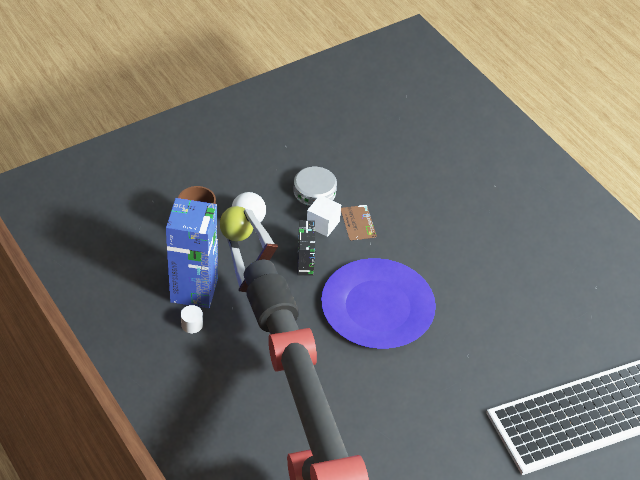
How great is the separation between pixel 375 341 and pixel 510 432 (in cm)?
29.0

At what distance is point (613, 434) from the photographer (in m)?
2.047

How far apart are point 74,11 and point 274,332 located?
6.857 ft

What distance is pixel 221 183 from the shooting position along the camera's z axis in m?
2.402

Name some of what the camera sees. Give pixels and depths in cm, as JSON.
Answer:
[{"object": "cylinder", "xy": [191, 319], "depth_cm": 213.6}, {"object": "can", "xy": [314, 185], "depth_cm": 236.4}]

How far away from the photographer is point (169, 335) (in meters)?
2.150

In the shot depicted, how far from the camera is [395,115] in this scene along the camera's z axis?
2.561 m

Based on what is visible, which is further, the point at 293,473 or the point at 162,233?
the point at 162,233

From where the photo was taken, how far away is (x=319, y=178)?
7.801 ft

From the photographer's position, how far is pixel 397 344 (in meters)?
2.147

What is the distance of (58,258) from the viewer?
2252 mm

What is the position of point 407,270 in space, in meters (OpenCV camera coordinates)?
(0.165, 0.057, 2.262)

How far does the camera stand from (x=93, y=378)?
5.191 feet

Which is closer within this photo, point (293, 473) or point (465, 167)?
point (293, 473)

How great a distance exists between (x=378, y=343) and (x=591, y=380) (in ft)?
1.246

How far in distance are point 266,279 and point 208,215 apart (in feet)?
0.487

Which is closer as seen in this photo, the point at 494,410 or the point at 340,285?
the point at 494,410

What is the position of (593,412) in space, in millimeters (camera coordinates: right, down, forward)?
(471, 297, 2071)
